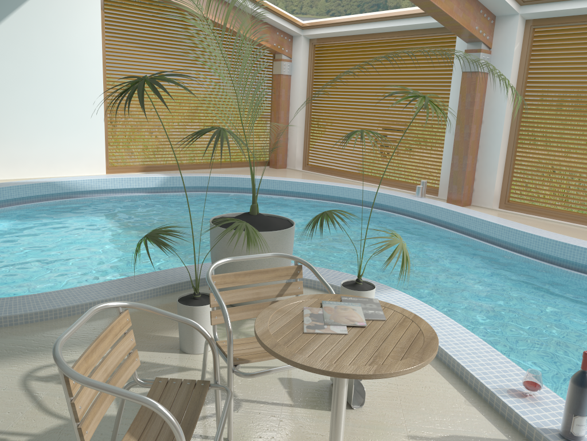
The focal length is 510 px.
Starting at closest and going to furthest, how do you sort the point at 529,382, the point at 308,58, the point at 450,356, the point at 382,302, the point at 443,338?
the point at 382,302 < the point at 529,382 < the point at 450,356 < the point at 443,338 < the point at 308,58

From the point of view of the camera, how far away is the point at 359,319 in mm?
2018

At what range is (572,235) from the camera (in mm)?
6936

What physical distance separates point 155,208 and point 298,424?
6479mm

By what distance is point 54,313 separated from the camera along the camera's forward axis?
11.6 feet

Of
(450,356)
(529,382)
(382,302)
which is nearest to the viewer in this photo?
(382,302)

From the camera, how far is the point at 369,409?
268 centimetres

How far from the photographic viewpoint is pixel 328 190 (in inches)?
383

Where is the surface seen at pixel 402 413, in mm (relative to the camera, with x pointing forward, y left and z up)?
(2667, -573, -1009)

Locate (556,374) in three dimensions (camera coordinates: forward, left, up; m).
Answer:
(3.68, -1.90, -1.11)

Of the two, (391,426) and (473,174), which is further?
(473,174)

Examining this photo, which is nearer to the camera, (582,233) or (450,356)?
(450,356)

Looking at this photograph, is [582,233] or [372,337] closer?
[372,337]

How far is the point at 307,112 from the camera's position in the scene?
39.2ft

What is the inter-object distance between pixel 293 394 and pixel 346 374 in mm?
1258

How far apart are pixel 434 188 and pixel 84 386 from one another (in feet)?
29.3

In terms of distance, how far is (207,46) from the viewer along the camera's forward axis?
320 cm

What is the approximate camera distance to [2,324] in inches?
133

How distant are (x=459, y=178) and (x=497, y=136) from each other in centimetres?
89

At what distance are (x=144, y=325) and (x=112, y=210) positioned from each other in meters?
5.04

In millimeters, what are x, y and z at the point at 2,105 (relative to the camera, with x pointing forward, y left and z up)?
(8521, 4886, 1917)

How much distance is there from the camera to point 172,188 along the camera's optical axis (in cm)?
989

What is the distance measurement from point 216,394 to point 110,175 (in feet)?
26.2
